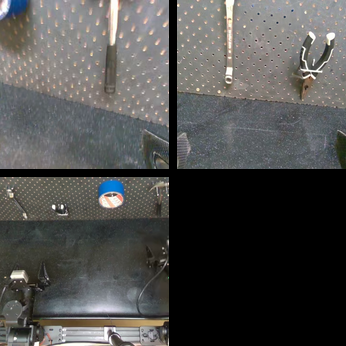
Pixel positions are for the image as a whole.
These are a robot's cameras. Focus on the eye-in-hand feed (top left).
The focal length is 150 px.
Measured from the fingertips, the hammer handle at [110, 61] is 17.9 cm away.
